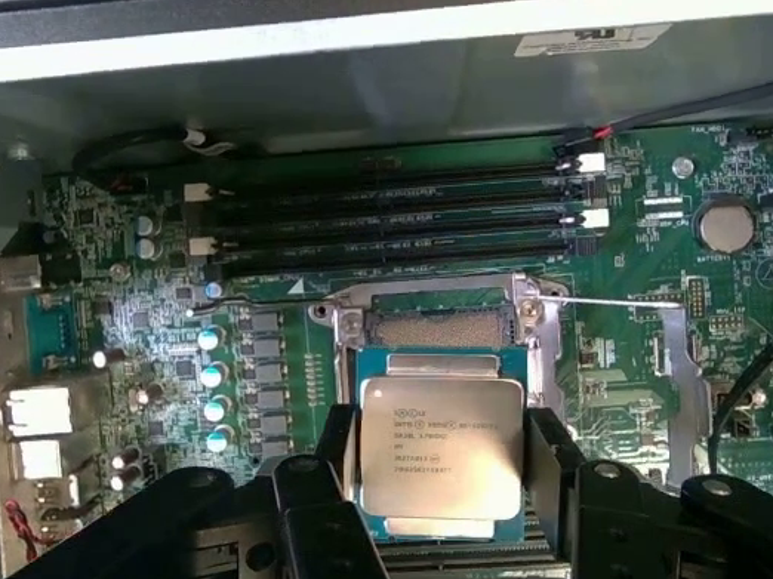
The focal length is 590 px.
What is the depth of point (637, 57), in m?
0.137
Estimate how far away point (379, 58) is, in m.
0.130
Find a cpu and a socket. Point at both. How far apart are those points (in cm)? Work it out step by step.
Cpu: at (437, 450), depth: about 14.1 cm
Socket: at (442, 329), depth: about 22.8 cm
Difference in the image plane: about 2.1 cm
Depth difference = 22.8 - 14.1 = 8.7 cm
Total distance = sqrt(difference in the image plane^2 + depth difference^2) = sqrt(2.1^2 + 8.7^2) = 8.9 cm
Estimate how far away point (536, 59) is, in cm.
13.6
